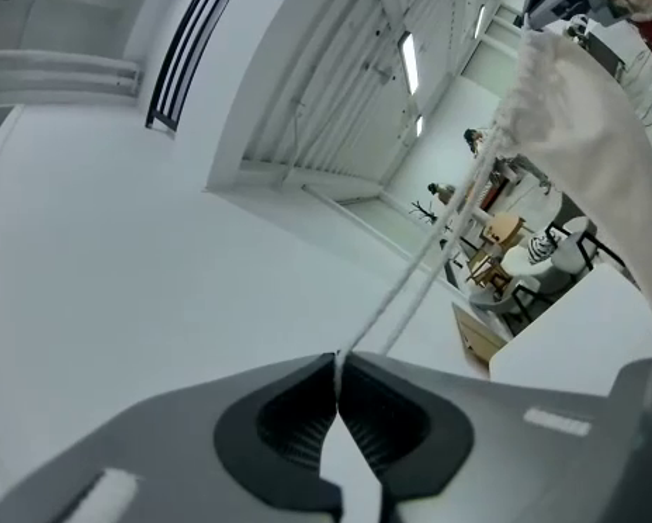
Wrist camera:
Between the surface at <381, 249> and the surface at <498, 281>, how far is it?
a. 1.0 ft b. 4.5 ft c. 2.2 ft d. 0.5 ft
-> b
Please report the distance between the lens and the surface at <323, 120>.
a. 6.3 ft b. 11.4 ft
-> a
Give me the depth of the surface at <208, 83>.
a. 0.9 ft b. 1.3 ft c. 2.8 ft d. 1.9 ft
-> c
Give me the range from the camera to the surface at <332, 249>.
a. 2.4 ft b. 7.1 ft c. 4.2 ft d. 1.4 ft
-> c
